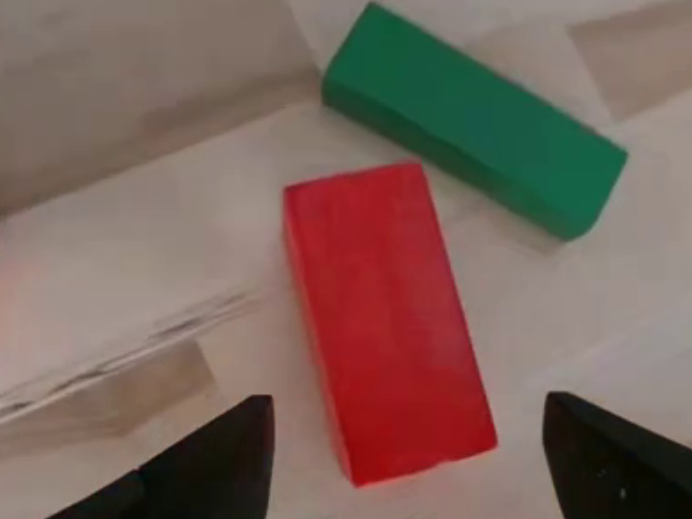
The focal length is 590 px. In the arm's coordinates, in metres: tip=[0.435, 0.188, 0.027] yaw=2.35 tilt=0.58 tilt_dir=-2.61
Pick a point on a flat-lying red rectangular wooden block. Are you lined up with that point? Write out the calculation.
Flat-lying red rectangular wooden block: pixel (386, 319)
Where the gripper would land: (412, 416)
Error right in the picture ≈ -0.005 m
Error up in the picture ≈ 0.019 m
Picture right, in the arm's axes = (cos(yaw), sin(yaw)) = (cos(2.35), sin(2.35)) = (-0.703, 0.711)
Picture up, in the arm's axes = (-sin(yaw), cos(yaw)) = (-0.711, -0.703)
Move = error right × picture right + error up × picture up = -0.005 × (-0.703, 0.711) + 0.019 × (-0.711, -0.703) = (-0.010, -0.017) m
New position = tip + move = (0.435, 0.188) + (-0.010, -0.017) = (0.425, 0.171) m
Length of the move = √((-0.010)² + (-0.017)²) = 0.01972 m
Lined up (within 0.02 m)? 0.01972 < 0.02, so yes
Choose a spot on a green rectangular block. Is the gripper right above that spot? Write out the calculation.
Green rectangular block: pixel (473, 116)
Where the gripper would land: (412, 416)
Error right in the picture ≈ 0.017 m
Error up in the picture ≈ 0.070 m
Picture right, in the arm's axes = (cos(yaw), sin(yaw)) = (cos(2.35), sin(2.35)) = (-0.703, 0.711)
Picture up, in the arm's axes = (-sin(yaw), cos(yaw)) = (-0.711, -0.703)
Move = error right × picture right + error up × picture up = 0.017 × (-0.703, 0.711) + 0.070 × (-0.711, -0.703) = (-0.062, -0.037) m
New position = tip + move = (0.435, 0.188) + (-0.062, -0.037) = (0.373, 0.151) m
Length of the move = √((-0.062)² + (-0.037)²) = 0.072 m
Lined up (within 0.02 m)? 0.072 ≥ 0.02, so no
